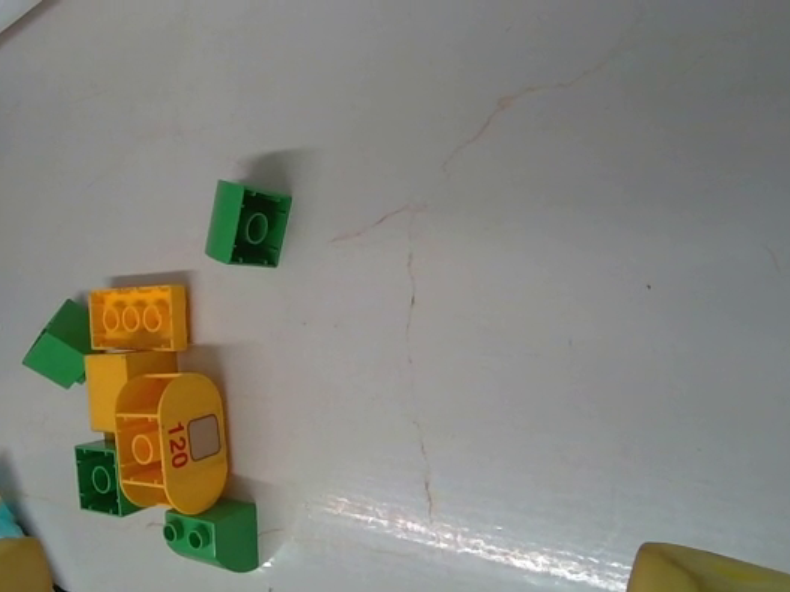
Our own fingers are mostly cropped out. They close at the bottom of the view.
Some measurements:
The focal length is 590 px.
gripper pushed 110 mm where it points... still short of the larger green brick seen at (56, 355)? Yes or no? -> yes
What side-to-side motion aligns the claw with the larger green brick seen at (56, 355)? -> left 151 mm
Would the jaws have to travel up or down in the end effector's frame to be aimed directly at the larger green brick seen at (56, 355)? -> down
